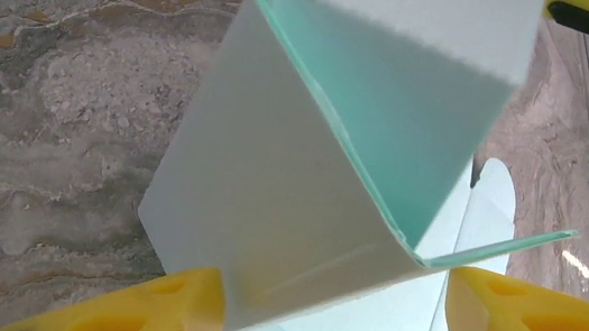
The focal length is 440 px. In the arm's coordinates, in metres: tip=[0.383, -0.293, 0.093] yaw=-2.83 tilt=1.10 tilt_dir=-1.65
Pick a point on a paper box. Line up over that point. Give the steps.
Paper box: at (300, 193)
Where the gripper would land: (196, 323)
Gap right in the image: about -0.024 m (measured in the arm's xy plane; from this camera angle, the point appears right of the landing spot)
Gap up in the image: about 0.010 m
Image right, in the arm's axes = (cos(yaw), sin(yaw)) = (cos(-2.83), sin(-2.83)) = (-0.952, -0.307)
Image up, in the arm's axes = (-sin(yaw), cos(yaw)) = (0.307, -0.952)
Move = gap right * image right + gap up * image up = -0.024 * (-0.952, -0.307) + 0.010 * (0.307, -0.952) = (0.026, -0.002) m
New position = tip + move = (0.383, -0.293) + (0.026, -0.002) = (0.409, -0.295) m
Length of the move = sqrt(0.026^2 + (-0.002)^2) = 0.026 m
Lined up before the move (within 0.02 m)? 0.026 >= 0.02, so no
